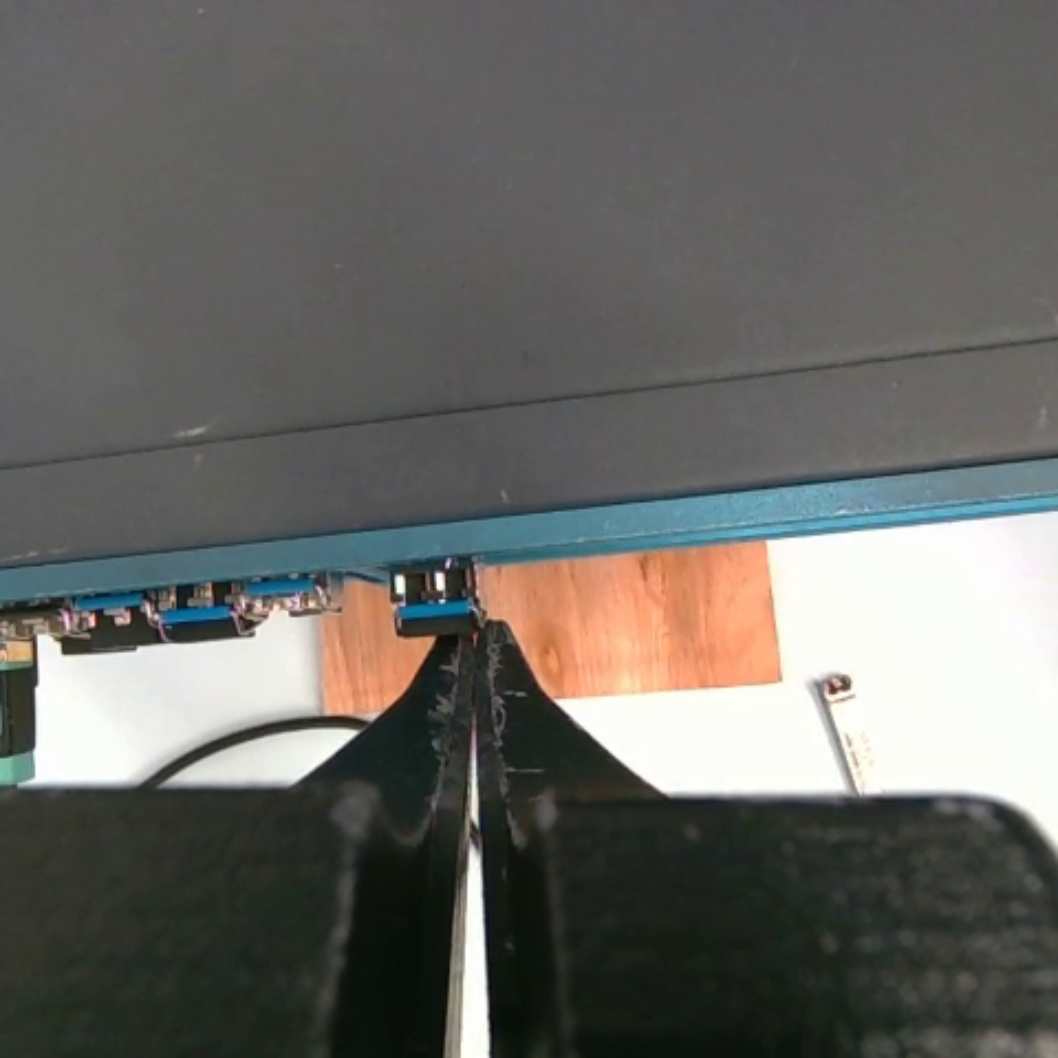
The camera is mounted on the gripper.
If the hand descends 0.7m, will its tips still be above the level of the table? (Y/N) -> N
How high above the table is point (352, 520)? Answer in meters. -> It's 0.307m up.
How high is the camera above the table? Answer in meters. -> It's 0.431m up.
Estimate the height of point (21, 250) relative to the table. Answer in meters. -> It's 0.305m up.
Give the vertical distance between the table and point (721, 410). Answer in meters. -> Its height is 0.311m.
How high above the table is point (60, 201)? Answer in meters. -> It's 0.305m up.
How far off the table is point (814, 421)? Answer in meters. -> Its height is 0.312m.
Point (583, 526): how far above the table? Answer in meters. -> Its height is 0.308m.
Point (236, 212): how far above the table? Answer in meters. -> Its height is 0.307m.
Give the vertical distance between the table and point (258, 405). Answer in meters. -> It's 0.306m up.
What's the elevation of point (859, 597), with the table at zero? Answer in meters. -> It's 0.000m up.
